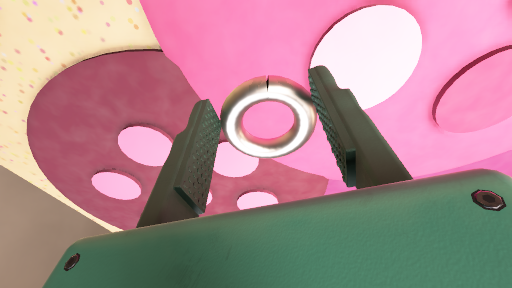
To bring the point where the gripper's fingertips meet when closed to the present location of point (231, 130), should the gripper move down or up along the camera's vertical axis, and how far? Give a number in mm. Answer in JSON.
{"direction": "down", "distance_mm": 25}

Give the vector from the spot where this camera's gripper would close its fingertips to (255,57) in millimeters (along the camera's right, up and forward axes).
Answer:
(-4, 114, 219)

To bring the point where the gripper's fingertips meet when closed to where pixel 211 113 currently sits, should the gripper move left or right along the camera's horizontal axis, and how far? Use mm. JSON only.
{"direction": "left", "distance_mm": 31}

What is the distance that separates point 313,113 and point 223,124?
6.0 cm

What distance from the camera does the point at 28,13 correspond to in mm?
337

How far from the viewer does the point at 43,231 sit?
119.0 cm

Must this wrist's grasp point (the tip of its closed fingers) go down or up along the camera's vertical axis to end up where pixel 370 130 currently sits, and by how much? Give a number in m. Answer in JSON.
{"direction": "down", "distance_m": 0.029}

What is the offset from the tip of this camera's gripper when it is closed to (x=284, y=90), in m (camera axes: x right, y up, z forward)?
(0.014, -0.002, -0.017)

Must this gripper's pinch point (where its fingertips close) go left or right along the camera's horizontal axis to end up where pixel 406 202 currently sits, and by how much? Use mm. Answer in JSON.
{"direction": "right", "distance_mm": 26}

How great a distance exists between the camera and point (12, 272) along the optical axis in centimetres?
103.8

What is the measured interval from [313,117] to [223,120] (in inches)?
2.35

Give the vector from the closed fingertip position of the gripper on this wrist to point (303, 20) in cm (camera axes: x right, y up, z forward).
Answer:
(7.0, 15.5, 18.2)

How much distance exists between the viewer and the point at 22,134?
50.3 centimetres

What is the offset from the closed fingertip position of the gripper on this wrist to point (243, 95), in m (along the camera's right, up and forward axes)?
(-0.011, -0.005, -0.014)

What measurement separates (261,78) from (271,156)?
61 mm

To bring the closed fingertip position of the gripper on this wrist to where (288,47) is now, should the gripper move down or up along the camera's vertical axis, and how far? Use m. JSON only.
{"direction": "up", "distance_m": 0.126}

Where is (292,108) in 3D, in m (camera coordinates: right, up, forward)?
(0.023, 0.023, 0.135)

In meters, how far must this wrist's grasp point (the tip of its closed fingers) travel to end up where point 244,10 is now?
0.240

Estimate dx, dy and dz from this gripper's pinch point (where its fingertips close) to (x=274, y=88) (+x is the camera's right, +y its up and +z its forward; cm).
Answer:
(0.8, -0.1, -1.8)

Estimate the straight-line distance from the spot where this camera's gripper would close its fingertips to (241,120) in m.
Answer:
0.022
